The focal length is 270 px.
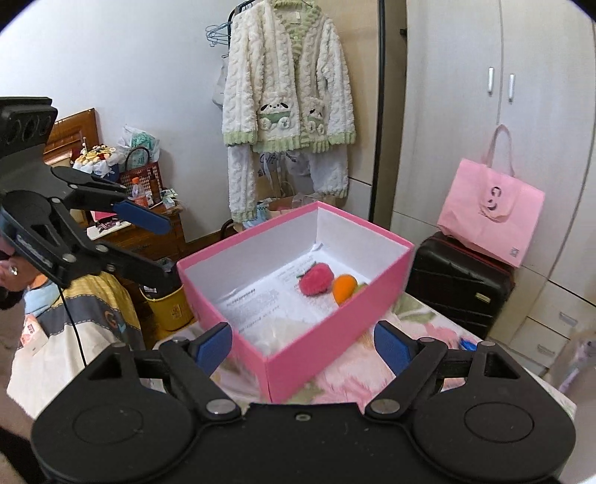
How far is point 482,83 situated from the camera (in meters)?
0.604

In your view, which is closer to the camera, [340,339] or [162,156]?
[340,339]

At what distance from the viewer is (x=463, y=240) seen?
2.574 ft

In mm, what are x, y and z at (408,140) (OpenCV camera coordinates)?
(394, -460, 904)

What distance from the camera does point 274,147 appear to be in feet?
3.168

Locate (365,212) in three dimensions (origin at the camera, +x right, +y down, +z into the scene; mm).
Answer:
(314, -261, 1341)

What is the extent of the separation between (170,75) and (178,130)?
323mm

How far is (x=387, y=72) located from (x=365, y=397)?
1202 mm

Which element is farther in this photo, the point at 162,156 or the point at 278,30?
the point at 162,156

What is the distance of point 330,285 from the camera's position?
17.76 inches

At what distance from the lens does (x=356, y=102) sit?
1.066 m

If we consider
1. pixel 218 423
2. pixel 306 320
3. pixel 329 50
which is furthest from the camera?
pixel 329 50

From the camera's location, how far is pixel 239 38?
712 millimetres

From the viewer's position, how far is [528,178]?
0.640 meters

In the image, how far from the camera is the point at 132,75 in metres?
0.938

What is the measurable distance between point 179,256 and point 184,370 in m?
1.296

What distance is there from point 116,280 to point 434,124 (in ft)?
4.563

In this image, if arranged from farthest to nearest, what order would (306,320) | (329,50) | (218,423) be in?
(329,50) > (306,320) > (218,423)

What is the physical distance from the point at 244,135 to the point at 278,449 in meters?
0.982

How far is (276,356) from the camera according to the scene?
0.244 metres

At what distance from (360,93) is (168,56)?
98.2 cm

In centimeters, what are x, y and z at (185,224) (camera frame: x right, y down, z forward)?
(-69.7, -23.9, 155.3)

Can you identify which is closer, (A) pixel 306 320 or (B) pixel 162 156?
(A) pixel 306 320
